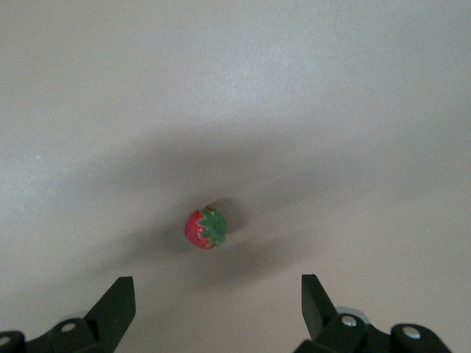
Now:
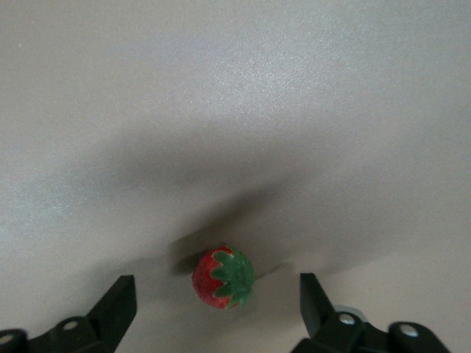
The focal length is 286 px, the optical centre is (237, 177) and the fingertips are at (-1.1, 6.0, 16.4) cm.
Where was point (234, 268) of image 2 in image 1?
[213, 220]
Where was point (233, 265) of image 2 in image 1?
[213, 218]
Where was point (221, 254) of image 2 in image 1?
[206, 211]
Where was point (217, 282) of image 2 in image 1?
[202, 229]
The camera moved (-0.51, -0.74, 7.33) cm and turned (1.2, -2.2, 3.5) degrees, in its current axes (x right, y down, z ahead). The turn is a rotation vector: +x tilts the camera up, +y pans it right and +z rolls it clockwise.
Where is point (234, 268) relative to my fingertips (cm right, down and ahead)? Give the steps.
In image 1: (213, 220)
Lens distortion: small
With the camera's turn undone = (213, 220) rotated by (-1.2, 2.2, -3.5) degrees = (227, 227)
Parallax in y = 227 - 268 = -41 px
Pixels from centre = 227 - 177 = 50 px
Depth = (focal length * move down - pixels from centre * move ahead) / parallax = (286 * (-0.74) - 50 * 7.33) / (-41) = (-211.64 - 366.5) / (-41) = -578.14 / (-41) = 14.1 cm
Right of the camera = (x - centre x) * depth / focal length = (234 - 237) * 14.1 / 286 = -0.1 cm
Down from the camera = (y - centre y) * depth / focal length = (268 - 177) * 14.1 / 286 = 4.5 cm
From the fingertips = (right, down, depth) - fingertips = (-0.1, 4.5, 14.1) - (-1.1, 6.0, 16.4) = (1.0, -1.5, -2.3) cm
If I closed now, would that point be between the fingertips? maybe
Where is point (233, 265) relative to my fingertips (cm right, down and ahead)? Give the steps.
In image 1: (213, 218)
Lens distortion: small
With the camera's turn undone = (213, 218) rotated by (-1.2, 2.2, -3.5) degrees = (227, 225)
Parallax in y = 225 - 265 = -40 px
Pixels from centre = 225 - 177 = 48 px
Depth = (focal length * move down - pixels from centre * move ahead) / parallax = (286 * (-0.74) - 48 * 7.33) / (-40) = (-211.64 - 351.84) / (-40) = -563.48 / (-40) = 14.1 cm
Right of the camera = (x - centre x) * depth / focal length = (233 - 237) * 14.1 / 286 = -0.2 cm
Down from the camera = (y - centre y) * depth / focal length = (265 - 177) * 14.1 / 286 = 4.3 cm
From the fingertips = (right, down, depth) - fingertips = (-0.2, 4.3, 14.1) - (-1.1, 6.0, 16.4) = (0.9, -1.7, -2.3) cm
If I closed now, would that point be between the fingertips? no
